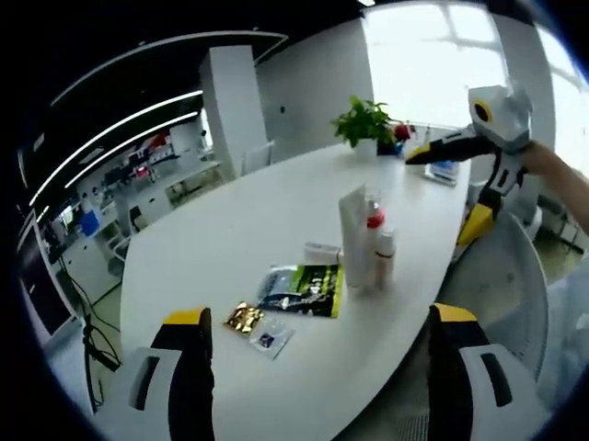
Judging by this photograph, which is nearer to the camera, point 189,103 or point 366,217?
point 366,217

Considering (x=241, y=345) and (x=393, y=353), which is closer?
(x=393, y=353)

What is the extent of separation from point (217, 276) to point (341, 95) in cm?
258.0

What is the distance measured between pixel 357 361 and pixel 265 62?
3776 millimetres

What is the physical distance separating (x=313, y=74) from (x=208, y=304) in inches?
115.18

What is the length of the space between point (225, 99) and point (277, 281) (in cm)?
263.6

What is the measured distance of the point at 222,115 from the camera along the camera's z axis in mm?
2059

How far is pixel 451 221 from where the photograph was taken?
0.44m

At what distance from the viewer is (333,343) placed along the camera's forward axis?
251 millimetres

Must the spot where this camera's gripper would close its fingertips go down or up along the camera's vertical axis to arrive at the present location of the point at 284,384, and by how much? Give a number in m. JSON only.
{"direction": "down", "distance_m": 0.169}

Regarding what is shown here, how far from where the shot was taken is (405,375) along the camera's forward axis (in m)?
0.18

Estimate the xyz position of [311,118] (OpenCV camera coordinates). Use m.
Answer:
(-0.026, -1.593, 2.569)

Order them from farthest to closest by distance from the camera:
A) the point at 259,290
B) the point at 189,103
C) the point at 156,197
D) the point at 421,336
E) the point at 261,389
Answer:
the point at 189,103, the point at 156,197, the point at 259,290, the point at 421,336, the point at 261,389

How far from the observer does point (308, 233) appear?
1.658ft

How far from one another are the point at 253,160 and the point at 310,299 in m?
1.17

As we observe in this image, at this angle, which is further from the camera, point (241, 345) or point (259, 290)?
point (259, 290)

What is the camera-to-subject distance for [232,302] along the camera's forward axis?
1.123ft

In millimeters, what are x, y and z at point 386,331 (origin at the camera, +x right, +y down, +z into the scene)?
(112, 160, 250)

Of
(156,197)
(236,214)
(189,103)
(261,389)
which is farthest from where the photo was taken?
(189,103)

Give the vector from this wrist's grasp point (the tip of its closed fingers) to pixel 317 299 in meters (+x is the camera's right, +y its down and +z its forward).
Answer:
(0.009, 0.078, 0.201)

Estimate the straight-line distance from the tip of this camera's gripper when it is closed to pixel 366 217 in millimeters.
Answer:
183

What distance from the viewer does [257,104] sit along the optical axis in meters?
2.35

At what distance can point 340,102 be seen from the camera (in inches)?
86.28

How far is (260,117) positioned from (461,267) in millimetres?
2963

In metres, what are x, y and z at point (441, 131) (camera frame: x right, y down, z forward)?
(1.348, -0.991, 1.551)

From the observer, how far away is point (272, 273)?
399mm

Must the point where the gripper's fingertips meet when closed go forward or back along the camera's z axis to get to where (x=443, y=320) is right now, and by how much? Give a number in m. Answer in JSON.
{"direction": "back", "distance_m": 0.051}
